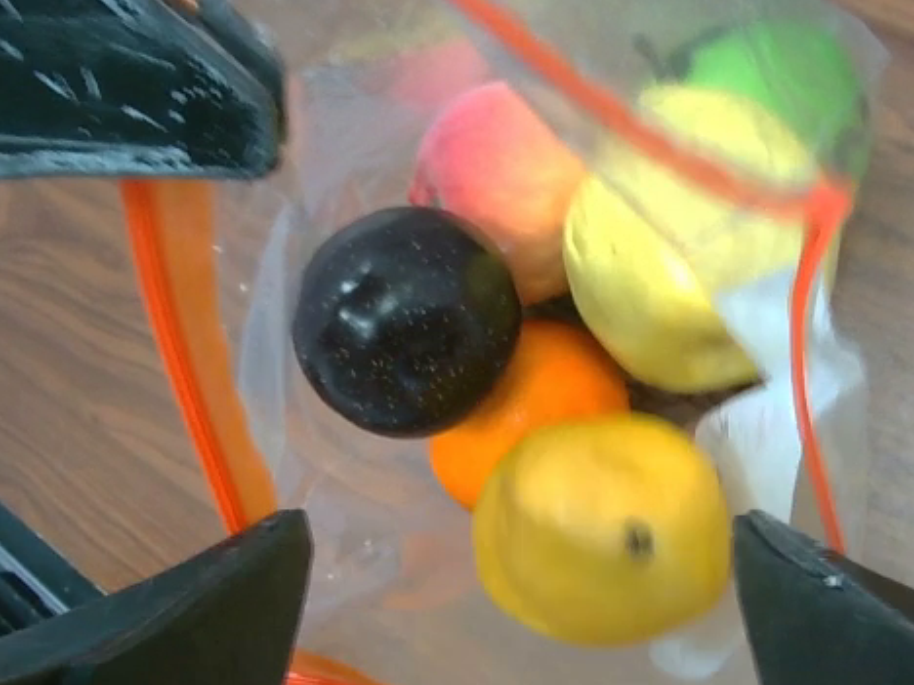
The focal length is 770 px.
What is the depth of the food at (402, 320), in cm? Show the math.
Actual span ≈ 6.3 cm
Edge pixels: (326, 403), (478, 240)
Span in the image = sqrt((478 - 326)^2 + (403 - 240)^2) = 223 px
Depth = focal length * actual span / span in the image = 770 * 6.3 / 223 = 21.8 cm
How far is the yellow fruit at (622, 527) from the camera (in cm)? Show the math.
Actual span ≈ 6.4 cm
Edge pixels: (475, 557), (724, 507)
Span in the image = sqrt((724 - 475)^2 + (557 - 507)^2) = 254 px
Depth = focal length * actual span / span in the image = 770 * 6.4 / 254 = 19.4 cm
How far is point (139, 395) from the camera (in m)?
0.44
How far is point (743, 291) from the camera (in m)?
0.19
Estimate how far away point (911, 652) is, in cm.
8.2
